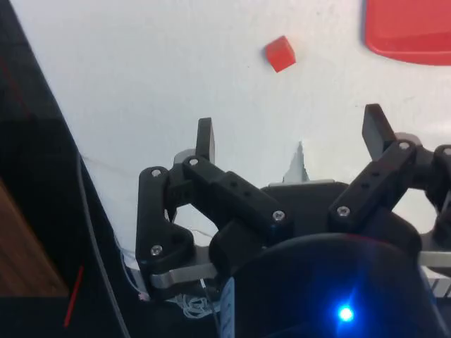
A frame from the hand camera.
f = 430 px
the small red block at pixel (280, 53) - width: 36 mm
